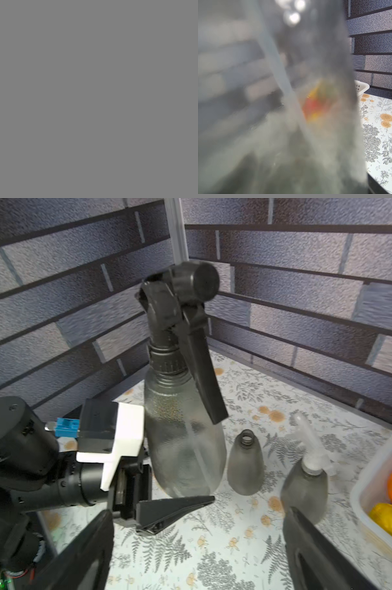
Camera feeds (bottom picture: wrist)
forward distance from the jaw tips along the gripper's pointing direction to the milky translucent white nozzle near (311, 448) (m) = 0.206
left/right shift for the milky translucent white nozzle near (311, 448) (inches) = right by 6.8
